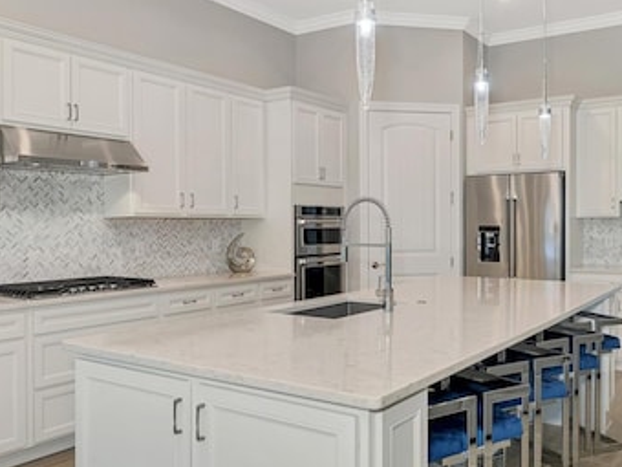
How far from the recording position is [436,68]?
5.94 metres

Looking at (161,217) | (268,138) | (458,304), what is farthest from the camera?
(268,138)

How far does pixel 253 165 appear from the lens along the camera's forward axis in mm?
5243

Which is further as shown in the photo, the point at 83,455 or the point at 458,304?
the point at 458,304

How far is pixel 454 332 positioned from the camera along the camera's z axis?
2341mm

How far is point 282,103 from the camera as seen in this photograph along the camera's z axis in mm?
5276

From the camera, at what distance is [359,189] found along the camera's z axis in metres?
5.78

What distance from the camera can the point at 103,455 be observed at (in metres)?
2.18

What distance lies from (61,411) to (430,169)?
12.1 feet

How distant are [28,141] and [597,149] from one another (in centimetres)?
454

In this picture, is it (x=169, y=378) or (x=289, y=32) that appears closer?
(x=169, y=378)

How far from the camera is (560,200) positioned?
5400 mm

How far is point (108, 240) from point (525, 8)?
4061mm

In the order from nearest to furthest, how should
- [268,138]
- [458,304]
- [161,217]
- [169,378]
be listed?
1. [169,378]
2. [458,304]
3. [161,217]
4. [268,138]

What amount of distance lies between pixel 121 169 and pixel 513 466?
2887mm

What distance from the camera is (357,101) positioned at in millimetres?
5898

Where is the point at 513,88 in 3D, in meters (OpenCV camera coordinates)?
(2.04, -1.46, 6.29)

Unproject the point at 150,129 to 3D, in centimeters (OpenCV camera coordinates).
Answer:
(-109, -72, 442)

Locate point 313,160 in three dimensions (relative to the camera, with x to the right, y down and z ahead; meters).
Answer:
(0.03, -0.63, 5.43)

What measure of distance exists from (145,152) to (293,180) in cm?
130

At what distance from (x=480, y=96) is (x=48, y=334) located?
8.83 feet

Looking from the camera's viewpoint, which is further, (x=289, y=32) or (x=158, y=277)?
(x=289, y=32)

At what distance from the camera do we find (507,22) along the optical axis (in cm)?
597
